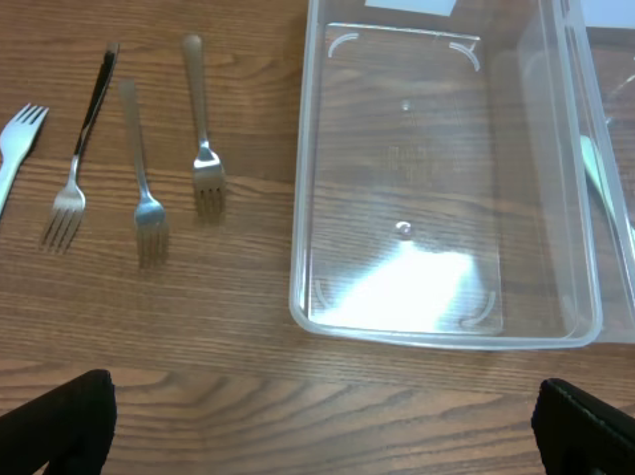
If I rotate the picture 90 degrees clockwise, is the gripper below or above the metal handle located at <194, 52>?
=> below
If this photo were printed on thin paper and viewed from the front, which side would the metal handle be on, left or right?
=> left
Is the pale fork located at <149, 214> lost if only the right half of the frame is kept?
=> yes
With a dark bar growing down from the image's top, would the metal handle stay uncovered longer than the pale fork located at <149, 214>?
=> no
